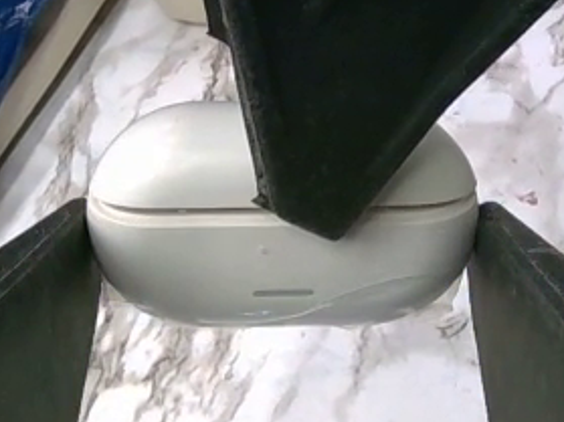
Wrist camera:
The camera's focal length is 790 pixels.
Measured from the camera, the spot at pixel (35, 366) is 0.116 meters away.
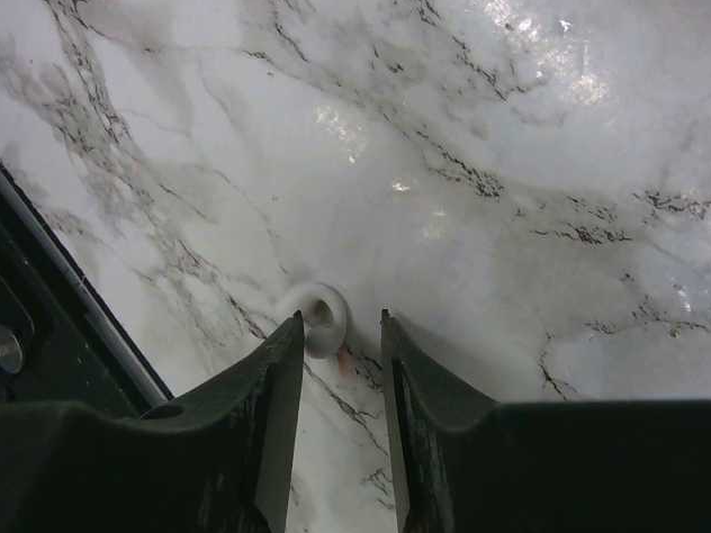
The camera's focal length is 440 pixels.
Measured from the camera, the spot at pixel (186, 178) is 0.177 meters away.
